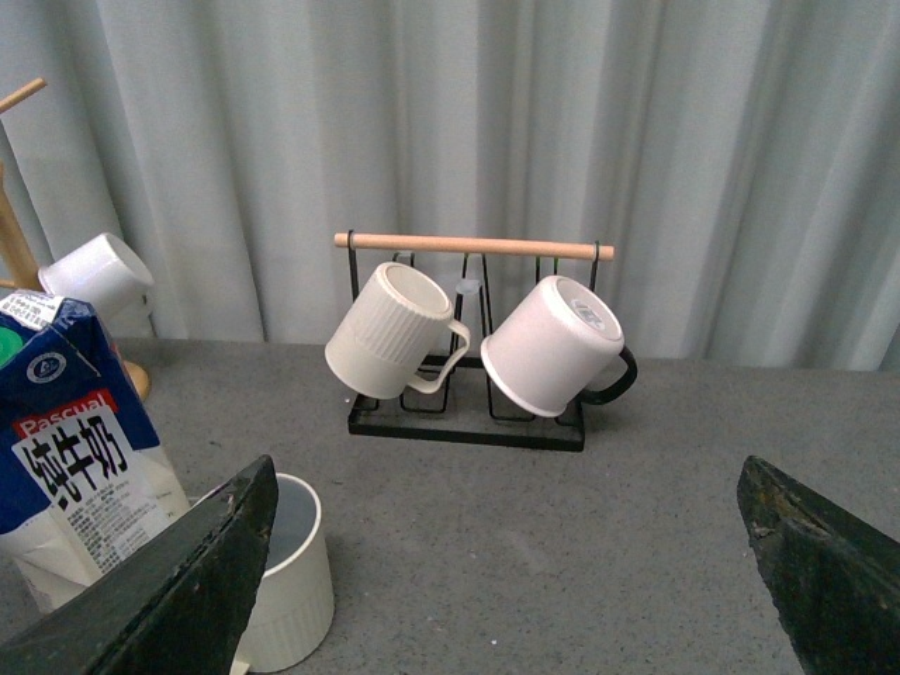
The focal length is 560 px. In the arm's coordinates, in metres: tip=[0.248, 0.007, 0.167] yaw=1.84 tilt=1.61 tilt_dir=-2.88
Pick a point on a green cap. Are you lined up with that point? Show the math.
Green cap: pixel (10, 343)
Going straight down, the gripper lands: below the picture
Error right in the picture ≈ -0.171 m
Error up in the picture ≈ 0.102 m
Picture right, in the arm's axes = (cos(yaw), sin(yaw)) = (cos(1.84), sin(1.84)) = (-0.266, 0.964)
Picture up, in the arm's axes = (-sin(yaw), cos(yaw)) = (-0.964, -0.266)
Move = error right × picture right + error up × picture up = -0.171 × (-0.266, 0.964) + 0.102 × (-0.964, -0.266) = (-0.053, -0.192) m
Goal = tip + move = (0.248, 0.007) + (-0.053, -0.192) = (0.195, -0.185) m
Distance to move = √((-0.053)² + (-0.192)²) = 0.199 m
Lined up (within 0.02 m)? 0.199 ≥ 0.02, so no
